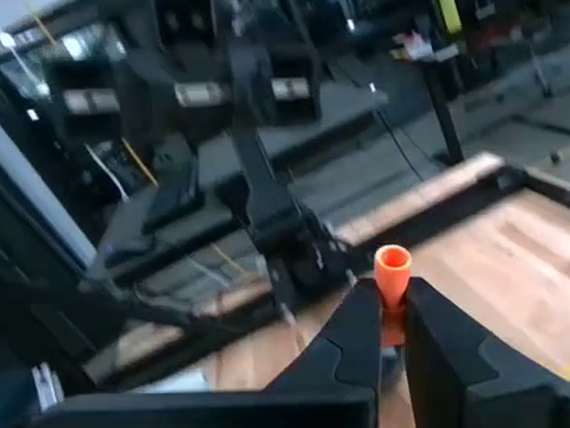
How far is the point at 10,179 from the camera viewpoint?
10.019 feet

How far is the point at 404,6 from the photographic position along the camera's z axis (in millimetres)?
3292

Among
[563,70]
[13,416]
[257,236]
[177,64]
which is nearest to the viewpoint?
[177,64]

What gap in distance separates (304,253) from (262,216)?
8.7cm

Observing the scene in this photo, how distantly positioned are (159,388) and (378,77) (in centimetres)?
314.8

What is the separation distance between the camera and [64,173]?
3.48 m

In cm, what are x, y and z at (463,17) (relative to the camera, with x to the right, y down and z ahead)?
(83.9, -92.9, 201.4)

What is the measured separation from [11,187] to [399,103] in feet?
8.85

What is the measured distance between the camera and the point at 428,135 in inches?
128.13

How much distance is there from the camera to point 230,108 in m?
0.34

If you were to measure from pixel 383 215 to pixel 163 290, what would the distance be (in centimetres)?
47.2

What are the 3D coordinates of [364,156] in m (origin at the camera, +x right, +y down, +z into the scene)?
(0.630, -0.449, 3.480)

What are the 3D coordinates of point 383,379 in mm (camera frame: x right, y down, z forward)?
(104, 174, 458)

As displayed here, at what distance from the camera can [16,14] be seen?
9.646ft

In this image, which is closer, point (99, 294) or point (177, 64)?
point (177, 64)

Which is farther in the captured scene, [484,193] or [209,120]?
[484,193]

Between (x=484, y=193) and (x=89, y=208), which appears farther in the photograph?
(x=89, y=208)

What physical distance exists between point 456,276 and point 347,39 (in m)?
3.00

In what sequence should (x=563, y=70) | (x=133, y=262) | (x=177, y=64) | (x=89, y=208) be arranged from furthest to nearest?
1. (x=89, y=208)
2. (x=563, y=70)
3. (x=133, y=262)
4. (x=177, y=64)

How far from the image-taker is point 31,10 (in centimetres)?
293.8

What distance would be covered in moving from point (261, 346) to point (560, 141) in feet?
7.96

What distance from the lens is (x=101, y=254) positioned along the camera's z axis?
1.05 m

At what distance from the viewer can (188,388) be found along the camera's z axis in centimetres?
57.4
